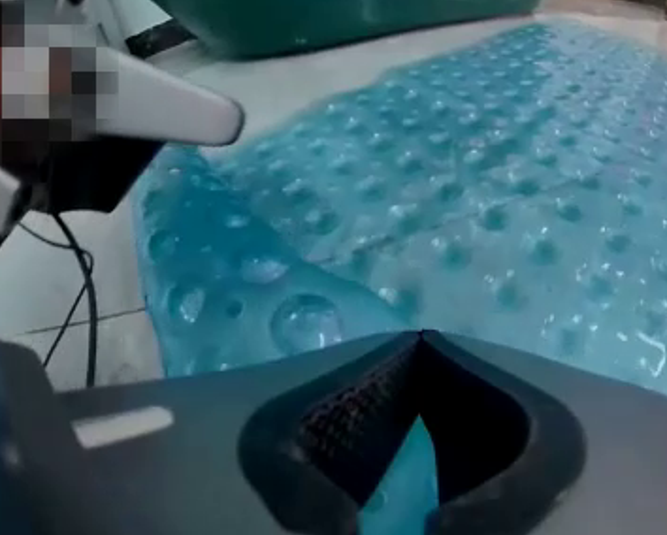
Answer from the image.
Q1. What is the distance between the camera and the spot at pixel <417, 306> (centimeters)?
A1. 16.3 cm

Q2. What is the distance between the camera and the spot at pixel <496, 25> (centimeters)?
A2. 38.0 cm

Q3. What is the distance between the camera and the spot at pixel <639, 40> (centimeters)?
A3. 26.5 cm

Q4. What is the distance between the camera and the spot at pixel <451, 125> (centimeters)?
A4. 23.5 cm

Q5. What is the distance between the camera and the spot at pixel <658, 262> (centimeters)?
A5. 11.5 cm

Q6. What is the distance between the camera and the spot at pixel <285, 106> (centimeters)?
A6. 33.0 cm

